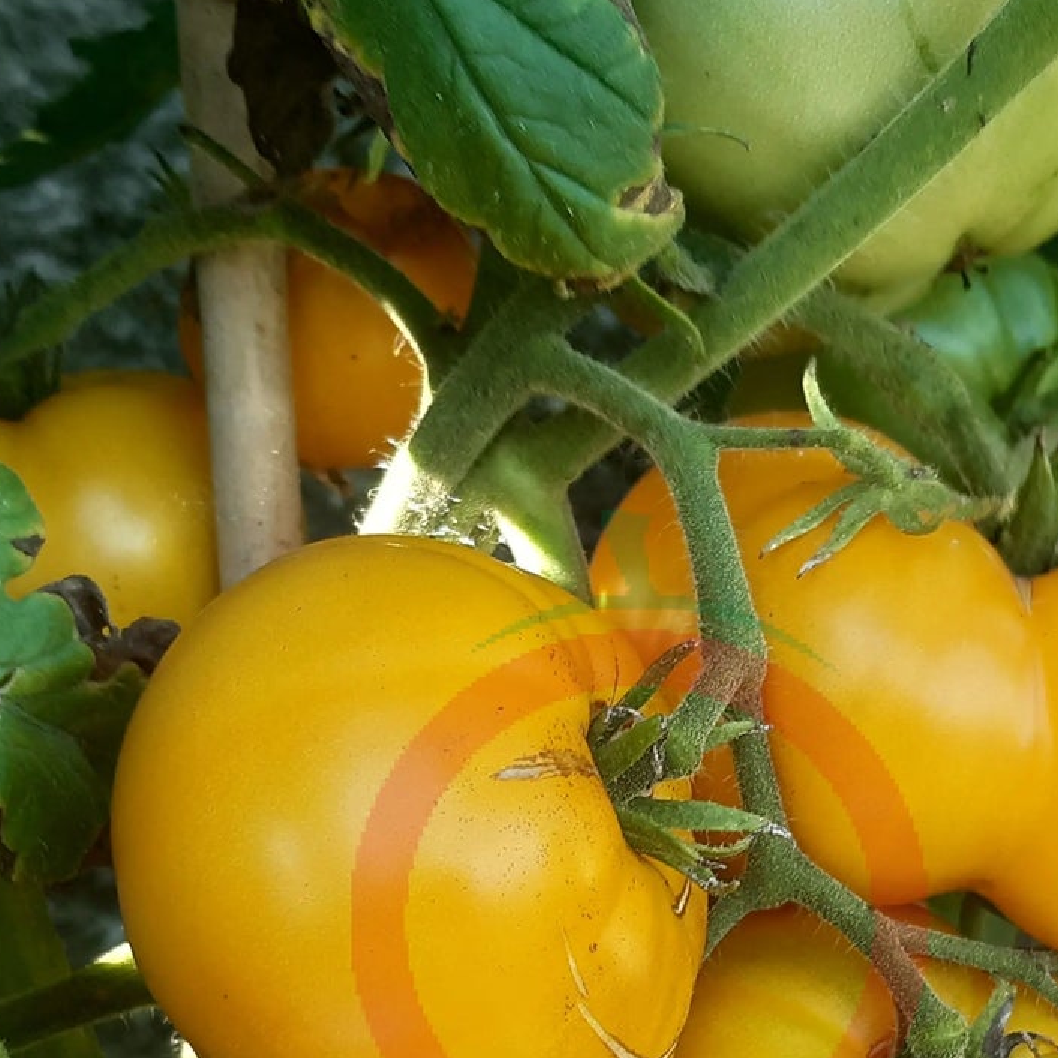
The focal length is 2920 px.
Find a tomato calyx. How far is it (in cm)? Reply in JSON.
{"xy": [666, 762], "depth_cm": 34.5}
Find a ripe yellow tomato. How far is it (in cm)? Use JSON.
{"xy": [1057, 712], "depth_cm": 38.8}
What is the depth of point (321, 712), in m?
0.333
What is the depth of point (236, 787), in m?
0.335
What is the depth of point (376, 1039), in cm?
33.5
